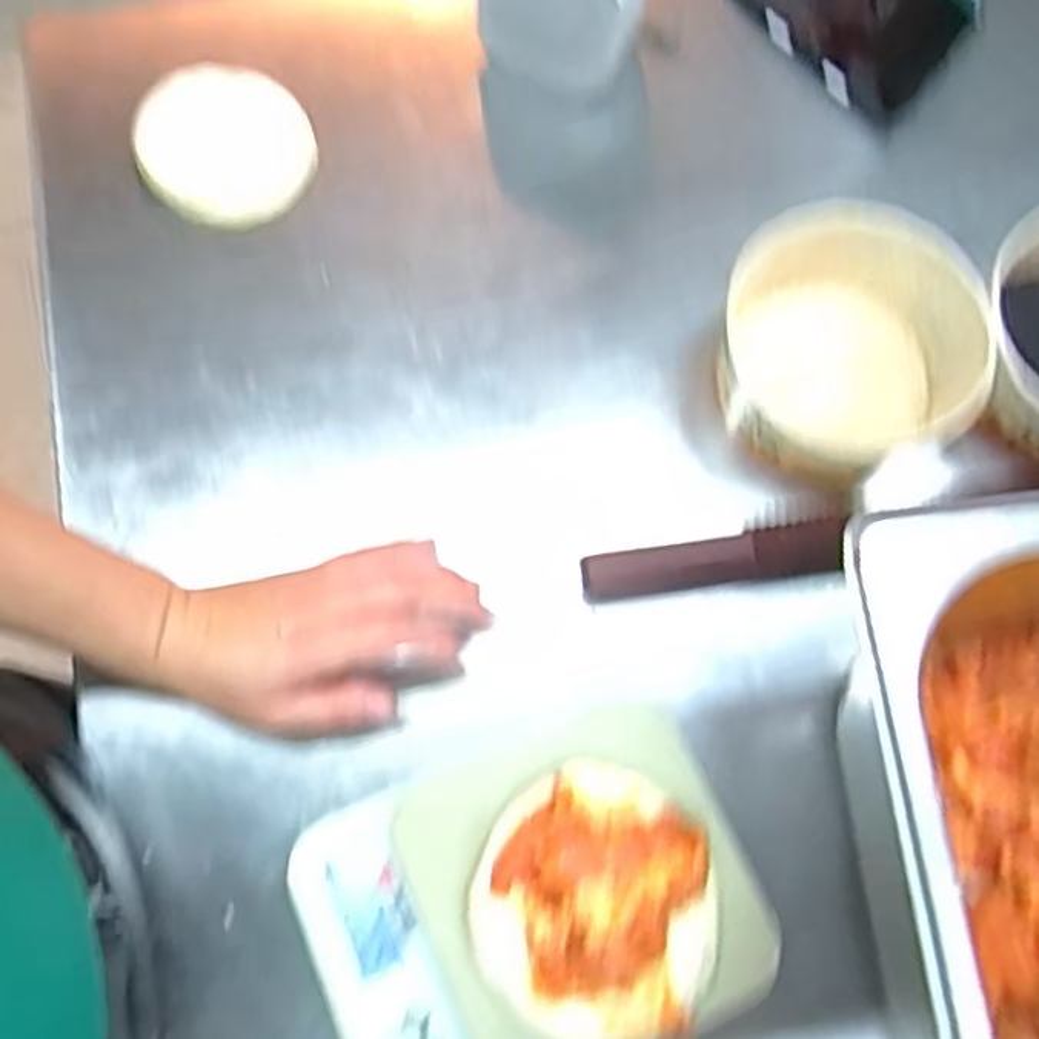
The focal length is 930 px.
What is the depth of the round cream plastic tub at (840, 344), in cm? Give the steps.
Edge pixels: (843, 198), (843, 489)
True span: about 15.5 cm
Span in the image = 489 - 198 = 291 px
Depth = focal length * true span / span in the image = 930 * 15.5 / 291 = 49.5 cm
